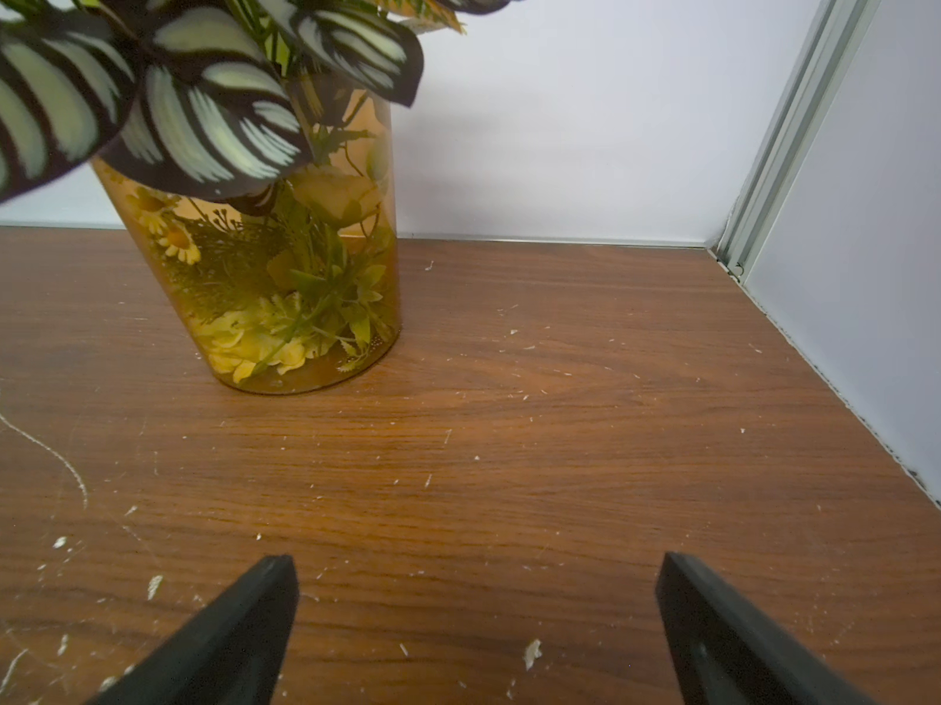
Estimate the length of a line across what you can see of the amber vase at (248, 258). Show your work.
True span ≈ 14.1 cm
Edges: (165, 290), (393, 204)
Apparent span = √((393 - 165)² + (290 - 204)²) = 244 px
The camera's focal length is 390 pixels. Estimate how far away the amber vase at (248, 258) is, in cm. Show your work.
Depth = focal length × true span / apparent span = 390 × 14.1 / 244 = 22.5 cm
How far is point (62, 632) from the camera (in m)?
0.164
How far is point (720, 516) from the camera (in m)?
0.203
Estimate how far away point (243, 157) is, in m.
0.120
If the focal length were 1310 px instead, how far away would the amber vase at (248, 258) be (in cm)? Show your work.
Depth = focal length × true span / apparent span = 1310 × 14.1 / 244 = 75.7 cm
